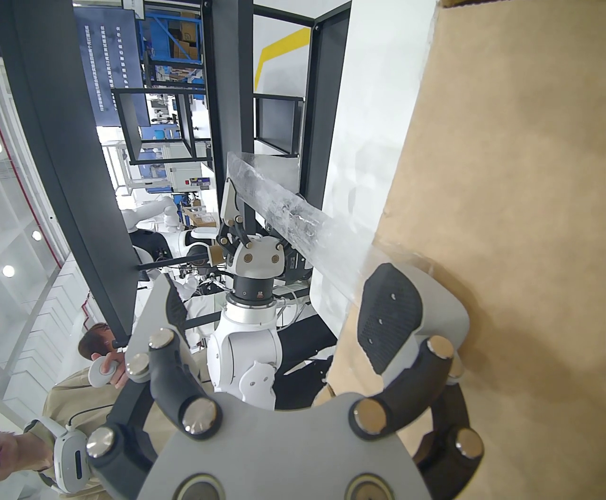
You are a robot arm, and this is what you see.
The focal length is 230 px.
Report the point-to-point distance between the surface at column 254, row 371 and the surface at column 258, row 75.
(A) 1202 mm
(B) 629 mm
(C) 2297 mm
C
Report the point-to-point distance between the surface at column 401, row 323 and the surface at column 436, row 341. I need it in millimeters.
13 mm
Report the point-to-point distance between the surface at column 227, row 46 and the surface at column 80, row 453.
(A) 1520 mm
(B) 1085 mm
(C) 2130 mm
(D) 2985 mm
B
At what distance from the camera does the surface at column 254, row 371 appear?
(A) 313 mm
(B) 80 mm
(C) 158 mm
A
